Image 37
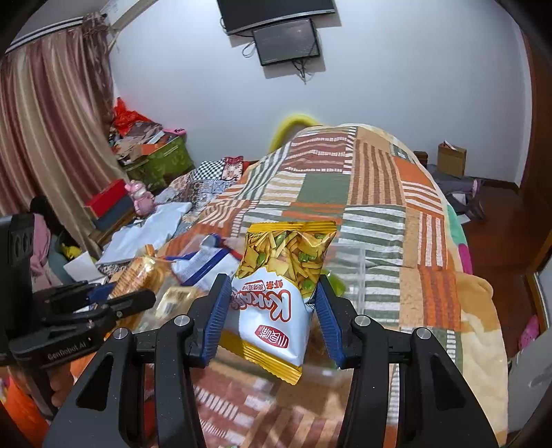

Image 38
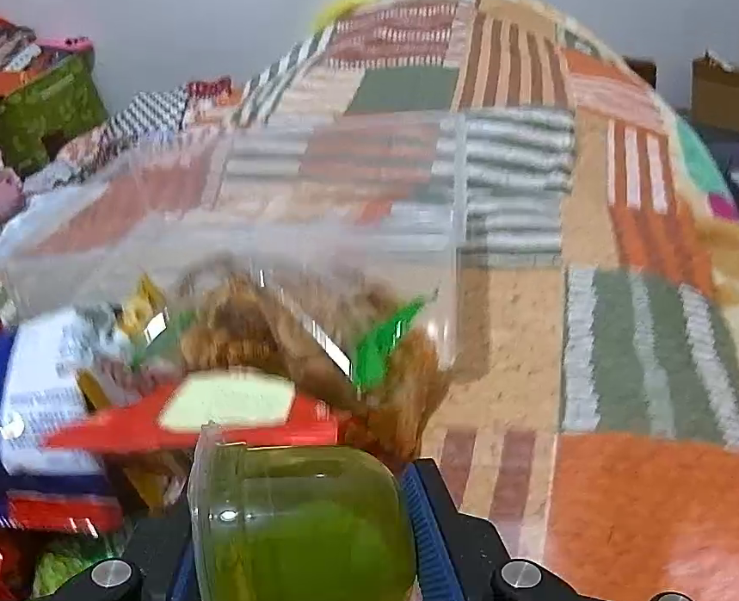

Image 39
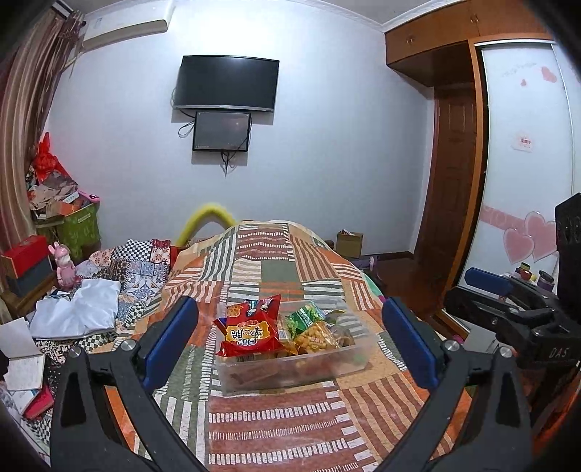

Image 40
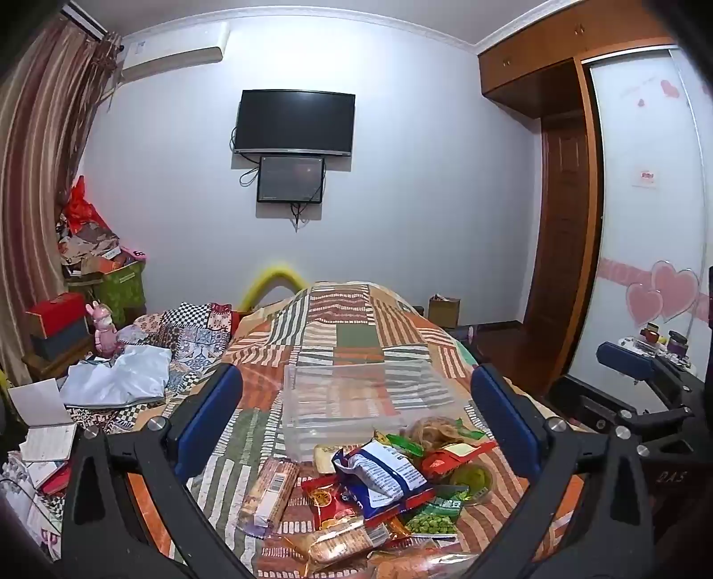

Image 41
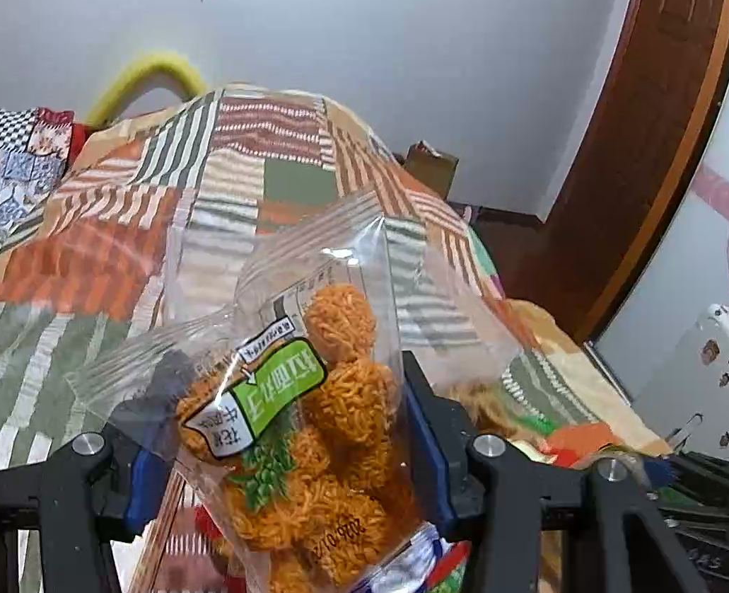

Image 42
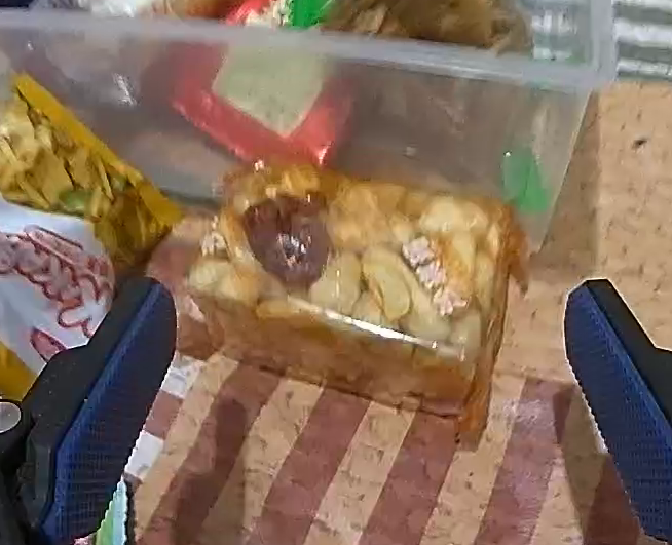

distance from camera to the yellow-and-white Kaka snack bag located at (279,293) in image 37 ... 0.10 meters.
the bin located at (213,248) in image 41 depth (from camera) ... 0.45 meters.
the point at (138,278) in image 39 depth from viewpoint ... 0.83 meters.
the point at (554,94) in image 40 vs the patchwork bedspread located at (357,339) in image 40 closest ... The patchwork bedspread located at (357,339) in image 40.
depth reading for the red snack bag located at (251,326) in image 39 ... 0.29 meters.
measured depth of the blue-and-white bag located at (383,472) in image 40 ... 0.22 meters.
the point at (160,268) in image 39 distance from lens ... 0.91 meters.
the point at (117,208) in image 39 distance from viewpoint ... 1.34 meters.
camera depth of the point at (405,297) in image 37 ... 0.23 meters.
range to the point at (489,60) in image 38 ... 0.55 meters.
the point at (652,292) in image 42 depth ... 0.16 meters.
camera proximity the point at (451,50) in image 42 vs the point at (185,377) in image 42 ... The point at (451,50) in image 42.
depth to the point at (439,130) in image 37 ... 1.05 meters.
